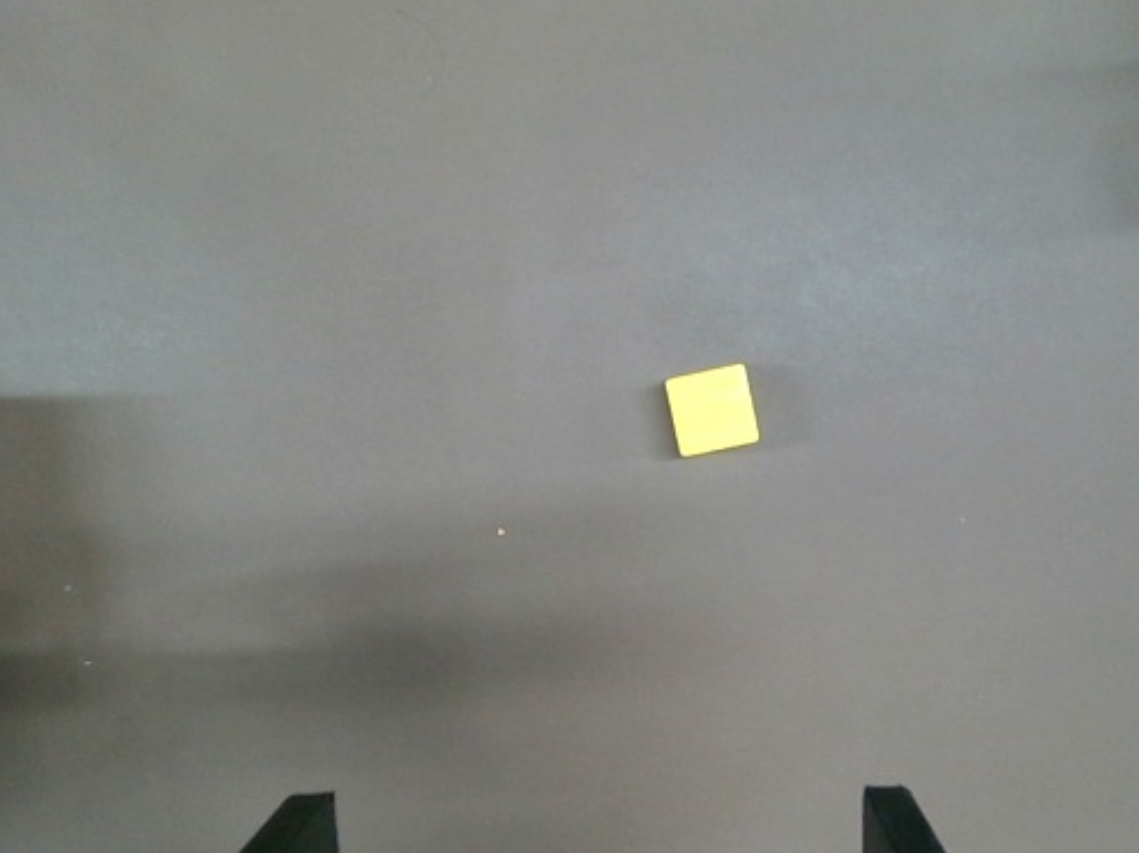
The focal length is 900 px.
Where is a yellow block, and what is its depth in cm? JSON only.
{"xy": [713, 413], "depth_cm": 55.7}
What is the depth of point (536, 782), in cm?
62.7
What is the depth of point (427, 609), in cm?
61.5
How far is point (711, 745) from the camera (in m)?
0.619
